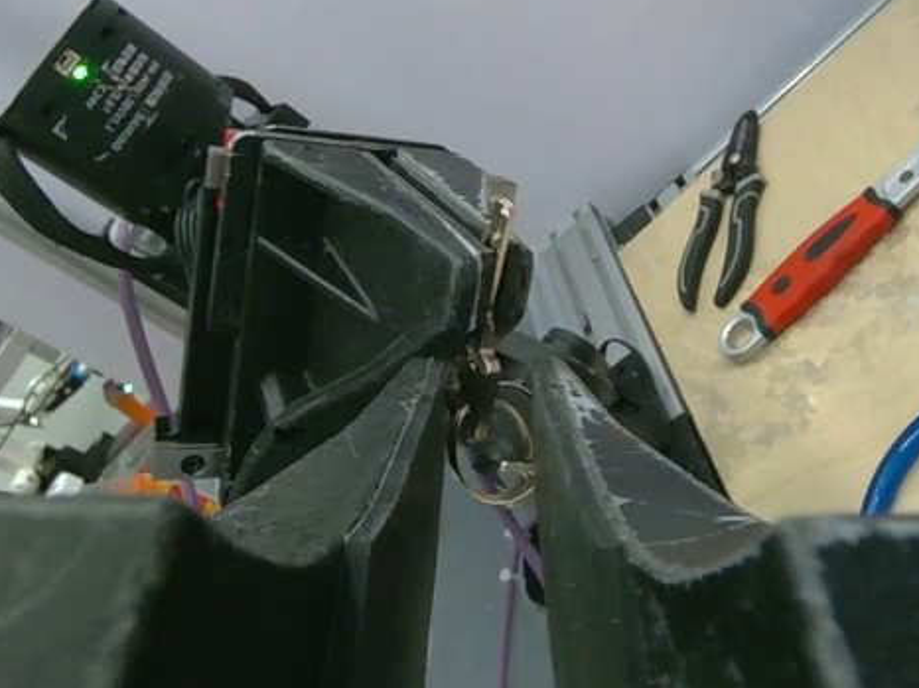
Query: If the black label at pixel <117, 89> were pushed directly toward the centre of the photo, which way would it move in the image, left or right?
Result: Right.
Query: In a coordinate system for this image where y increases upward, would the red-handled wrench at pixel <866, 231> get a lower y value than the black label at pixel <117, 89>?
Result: Yes.
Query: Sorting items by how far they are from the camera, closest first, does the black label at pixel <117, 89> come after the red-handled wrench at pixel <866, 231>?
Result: No.
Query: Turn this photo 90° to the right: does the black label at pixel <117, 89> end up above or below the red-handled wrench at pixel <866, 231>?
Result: Above.
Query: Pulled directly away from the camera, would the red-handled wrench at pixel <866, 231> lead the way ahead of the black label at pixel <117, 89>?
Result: Yes.
